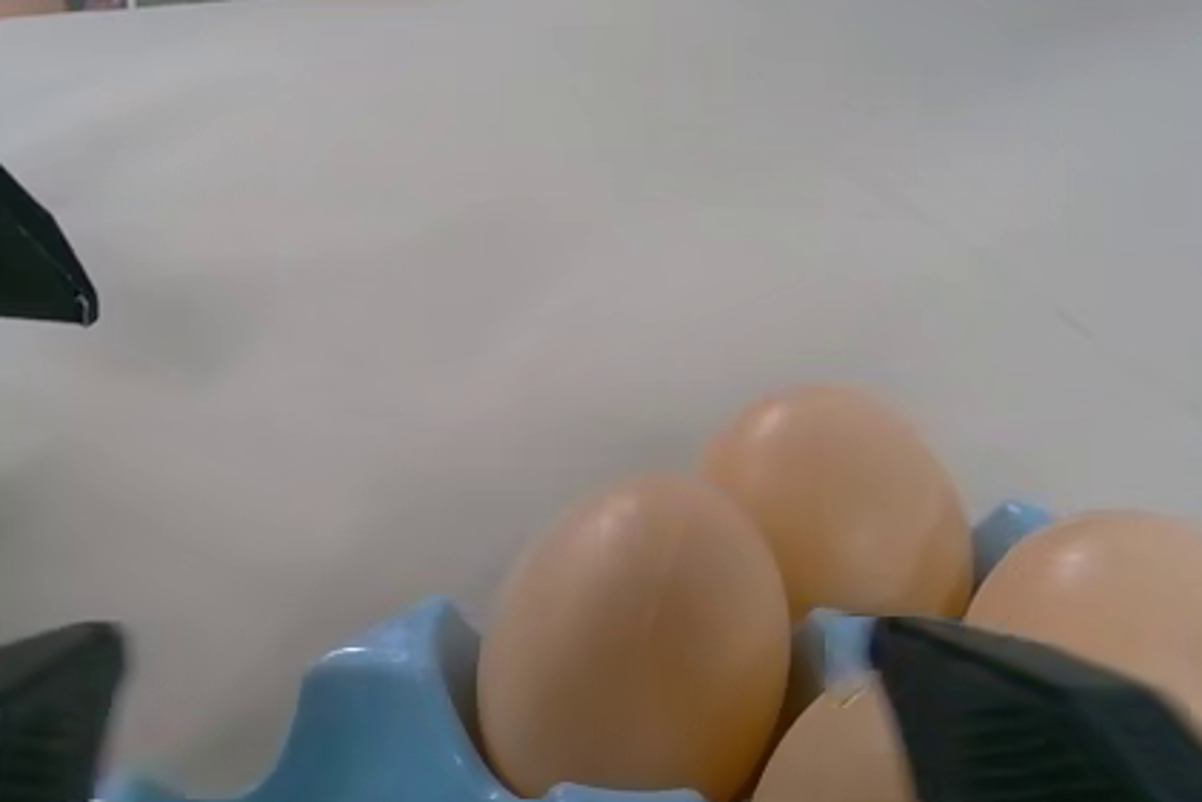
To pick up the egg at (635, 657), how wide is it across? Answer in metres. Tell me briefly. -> The estimated width of the egg at (635, 657) is 0.039 m.
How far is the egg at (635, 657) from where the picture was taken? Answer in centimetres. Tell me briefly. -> Seen from the camera, the egg at (635, 657) lies at a depth of 13.7 cm.
